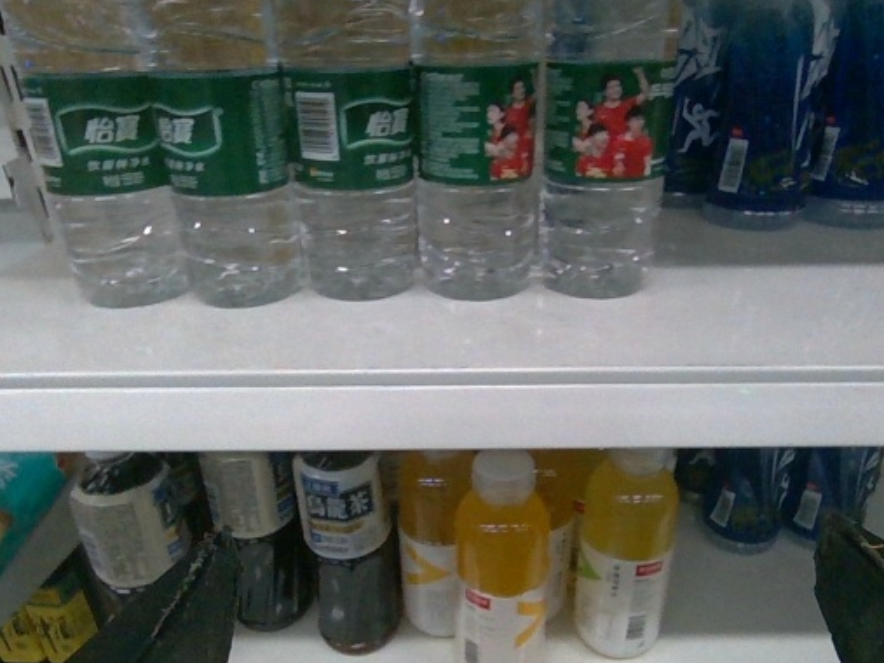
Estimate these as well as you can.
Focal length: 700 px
the white shelf board at pixel (218, 365) range from camera ... 31.9cm.
gripper lateral delta to the white shelf board at pixel (218, 365) ... 11.7cm left.
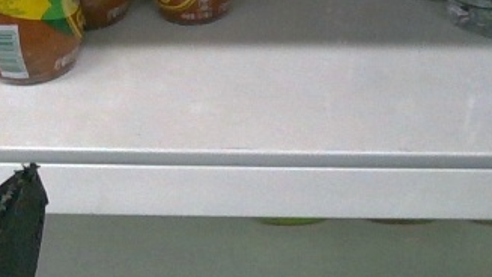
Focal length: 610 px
the white shelf board at pixel (313, 103) range from camera ... 36.2cm.
gripper lateral delta to the white shelf board at pixel (313, 103) ... 4.1cm right.
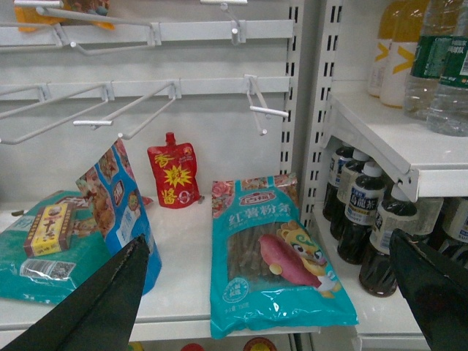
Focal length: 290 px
the teal snack bag at pixel (275, 279) range from camera ... 43.3cm.
gripper lateral delta to the teal snack bag at pixel (275, 279) ... 4.5cm right.
